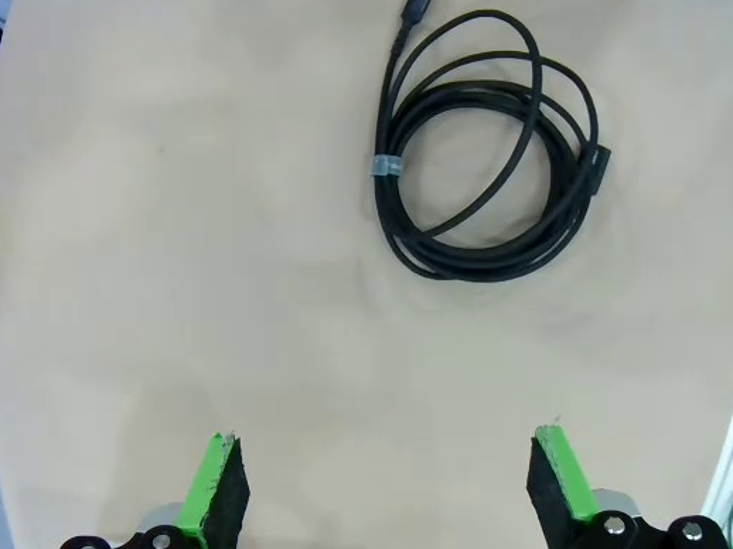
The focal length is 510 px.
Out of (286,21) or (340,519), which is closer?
(286,21)

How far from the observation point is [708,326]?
11.62 inches

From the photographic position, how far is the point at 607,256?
298 millimetres

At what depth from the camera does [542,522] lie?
0.11 meters

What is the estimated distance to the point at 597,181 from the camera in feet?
0.93

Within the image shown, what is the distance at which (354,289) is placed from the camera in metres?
0.31

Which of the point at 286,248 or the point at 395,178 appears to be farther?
the point at 286,248

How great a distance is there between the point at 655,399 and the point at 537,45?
0.24m

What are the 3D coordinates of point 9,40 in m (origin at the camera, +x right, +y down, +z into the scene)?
(-0.294, -0.198, 0.318)

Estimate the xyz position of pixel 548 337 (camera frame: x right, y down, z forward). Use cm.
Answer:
(11.4, 3.9, 30.6)

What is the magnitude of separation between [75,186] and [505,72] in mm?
300

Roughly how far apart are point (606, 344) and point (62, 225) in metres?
0.38

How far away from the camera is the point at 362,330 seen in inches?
12.43

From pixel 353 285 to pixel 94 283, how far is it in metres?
0.19

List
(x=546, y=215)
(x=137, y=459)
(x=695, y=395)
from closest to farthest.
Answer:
(x=546, y=215) → (x=695, y=395) → (x=137, y=459)

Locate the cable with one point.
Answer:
(481, 145)

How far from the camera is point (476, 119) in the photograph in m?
0.30

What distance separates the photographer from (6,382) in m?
0.35
